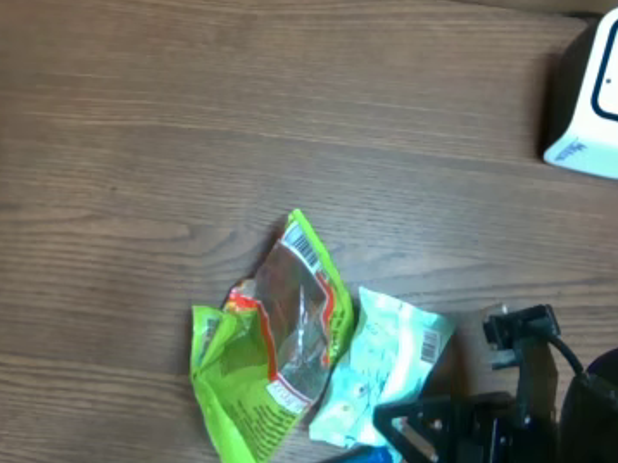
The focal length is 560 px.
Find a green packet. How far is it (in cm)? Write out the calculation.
Location: (270, 342)
Endpoints: (202, 413), (340, 279)
Size in pixels = √((340 − 202)² + (413 − 279)²) = 192 px
True size ≈ 14.4 cm
Distance = focal length × true size ÷ size in pixels = 560 × 14.4 ÷ 192 = 42.0 cm
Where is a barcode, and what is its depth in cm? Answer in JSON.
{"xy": [297, 244], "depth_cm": 42.8}
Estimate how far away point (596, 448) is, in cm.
7.0
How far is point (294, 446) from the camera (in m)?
0.445
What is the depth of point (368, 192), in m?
0.499
